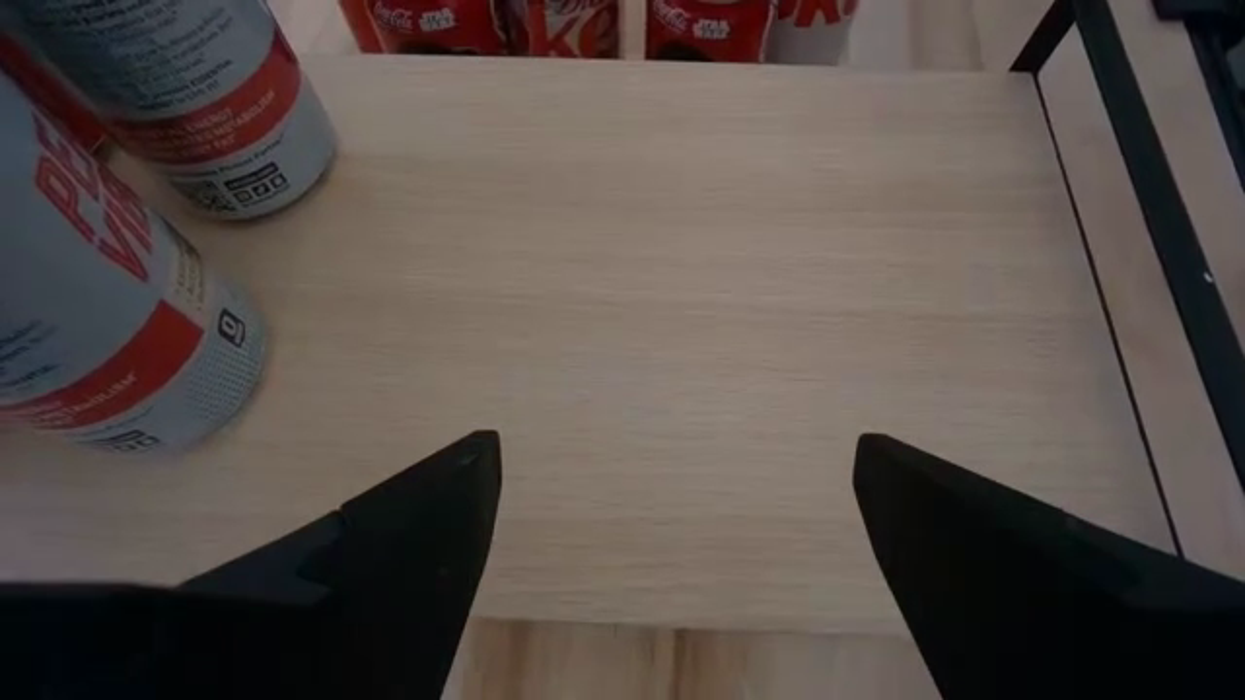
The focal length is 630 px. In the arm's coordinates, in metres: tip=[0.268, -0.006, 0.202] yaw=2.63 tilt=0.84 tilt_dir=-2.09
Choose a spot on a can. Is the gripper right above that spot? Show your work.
Can: pixel (183, 70)
Going straight down, the gripper lands at: (665, 544)
Error right in the picture ≈ -0.121 m
Error up in the picture ≈ 0.101 m
Picture right, in the arm's axes = (cos(yaw), sin(yaw)) = (cos(2.63), sin(2.63)) = (-0.872, 0.490)
Picture up, in the arm's axes = (-sin(yaw), cos(yaw)) = (-0.490, -0.872)
Move = error right × picture right + error up × picture up = -0.121 × (-0.872, 0.490) + 0.101 × (-0.490, -0.872) = (0.056, -0.147) m
Goal = tip + move = (0.268, -0.006) + (0.056, -0.147) = (0.324, -0.153) m
Distance to move = √(0.056² + (-0.147)²) = 0.157 m
Lined up (within 0.02 m)? 0.157 ≥ 0.02, so no
